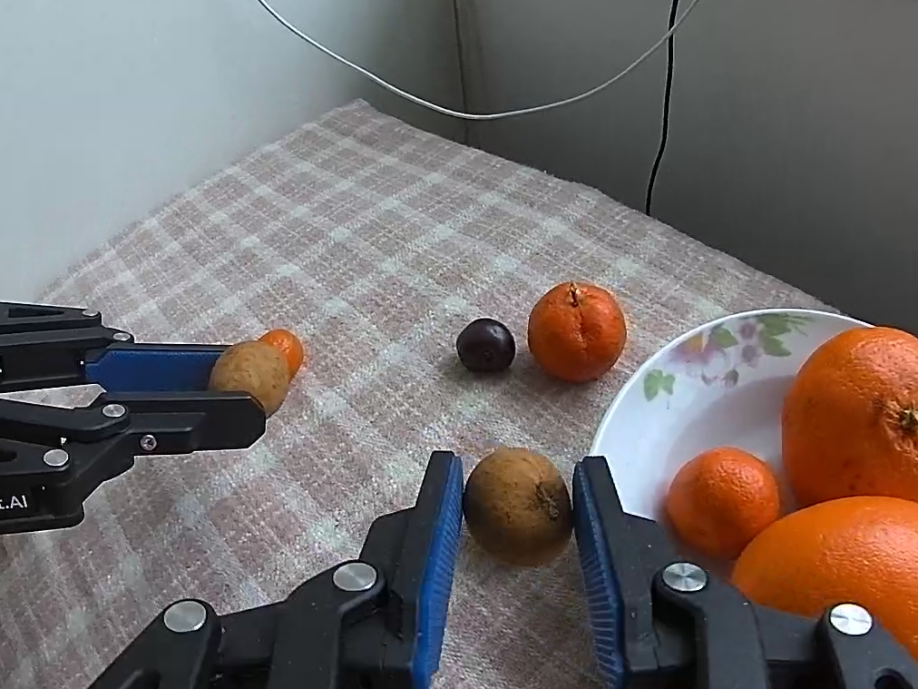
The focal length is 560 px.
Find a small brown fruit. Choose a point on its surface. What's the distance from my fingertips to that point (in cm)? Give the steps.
Where the fingertips would meet: at (515, 484), depth: about 12.9 cm
Small brown fruit: at (518, 504), depth: about 11.5 cm
Ahead = object depth - fingertip depth = 11.5 - 12.9 = -1.4 cm
Right of the fingertips: about 0.1 cm
Down from the fingertips: about 0.0 cm
Straight-line distance = sqrt(ahead^2 + right^2 + down^2) = sqrt((-1.4)^2 + 0.1^2 + 0.0^2) = 1.4 cm
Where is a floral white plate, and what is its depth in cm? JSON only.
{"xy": [715, 385], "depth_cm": 20.4}
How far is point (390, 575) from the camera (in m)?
0.081
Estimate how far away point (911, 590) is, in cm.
9.7
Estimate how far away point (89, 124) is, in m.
0.292
